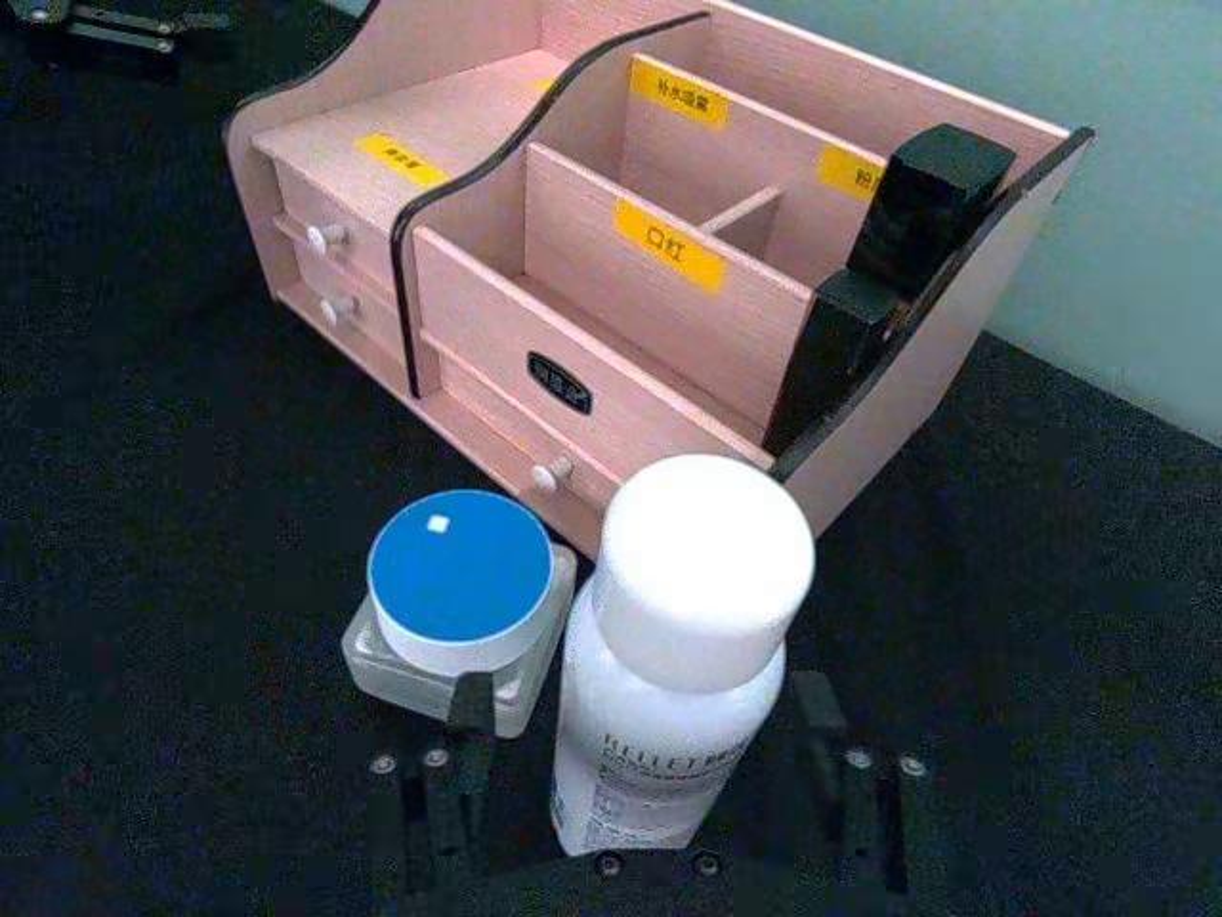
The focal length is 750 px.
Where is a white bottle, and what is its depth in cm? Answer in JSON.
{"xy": [690, 602], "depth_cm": 11.6}
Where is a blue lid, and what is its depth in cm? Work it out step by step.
Location: (461, 564)
Edge pixels: (369, 566), (550, 566)
Size in pixels = 550 - 369 = 181 px
True size ≈ 5.2 cm
Distance = focal length · true size / size in pixels = 750 · 5.2 / 181 = 21.5 cm
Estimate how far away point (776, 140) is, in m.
0.282
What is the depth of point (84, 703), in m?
0.236
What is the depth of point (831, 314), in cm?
20.9
